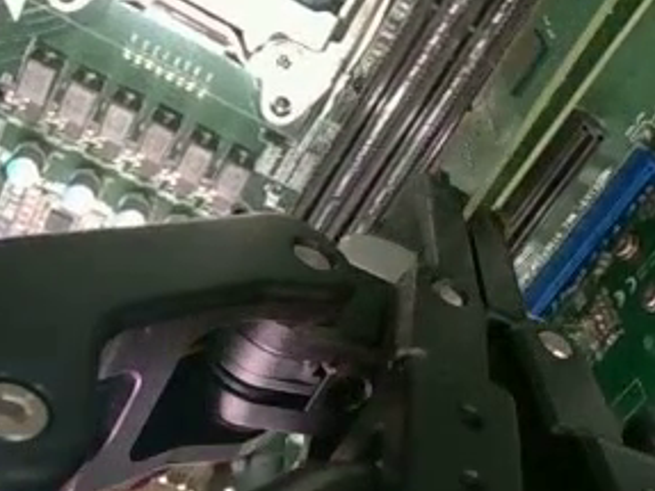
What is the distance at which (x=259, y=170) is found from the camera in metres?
0.236

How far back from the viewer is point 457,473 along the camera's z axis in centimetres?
8.4

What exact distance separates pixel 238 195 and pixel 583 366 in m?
0.125

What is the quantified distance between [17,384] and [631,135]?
18.7cm

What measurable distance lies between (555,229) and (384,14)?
2.91 inches

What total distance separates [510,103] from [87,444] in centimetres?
12.1

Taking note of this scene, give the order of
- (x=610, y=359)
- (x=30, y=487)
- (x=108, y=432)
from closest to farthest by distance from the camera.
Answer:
(x=30, y=487), (x=108, y=432), (x=610, y=359)

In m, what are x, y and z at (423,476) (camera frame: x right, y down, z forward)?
(0.009, 0.021, 0.081)

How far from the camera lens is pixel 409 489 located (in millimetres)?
79

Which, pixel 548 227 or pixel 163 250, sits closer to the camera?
pixel 163 250

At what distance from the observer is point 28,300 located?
85mm

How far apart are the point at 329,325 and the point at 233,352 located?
13 millimetres

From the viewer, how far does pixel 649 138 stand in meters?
0.227

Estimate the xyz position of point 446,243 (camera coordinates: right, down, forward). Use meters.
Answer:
(0.019, 0.000, 0.146)

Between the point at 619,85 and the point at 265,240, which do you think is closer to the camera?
the point at 265,240

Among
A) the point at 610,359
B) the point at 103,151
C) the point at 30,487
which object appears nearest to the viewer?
the point at 30,487

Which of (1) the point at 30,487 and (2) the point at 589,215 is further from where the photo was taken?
(2) the point at 589,215

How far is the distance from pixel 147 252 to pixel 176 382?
1.8 centimetres

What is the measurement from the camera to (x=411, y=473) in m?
0.081

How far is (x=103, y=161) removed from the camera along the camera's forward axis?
236 mm

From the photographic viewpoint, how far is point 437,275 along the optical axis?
13.4 centimetres

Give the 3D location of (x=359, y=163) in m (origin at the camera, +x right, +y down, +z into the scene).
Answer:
(0.008, -0.021, 0.232)

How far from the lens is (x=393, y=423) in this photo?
9.2cm
